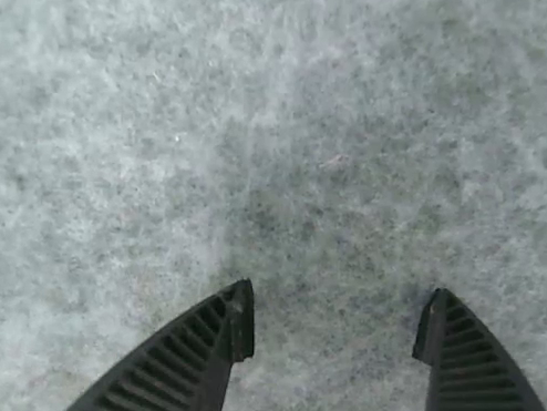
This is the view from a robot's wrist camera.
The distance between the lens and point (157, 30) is 0.122 metres.
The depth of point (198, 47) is 0.121 metres.
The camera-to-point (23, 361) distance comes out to 0.130 metres.
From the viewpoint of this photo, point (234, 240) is 0.124 metres away.
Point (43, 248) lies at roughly 0.128 metres from the camera.
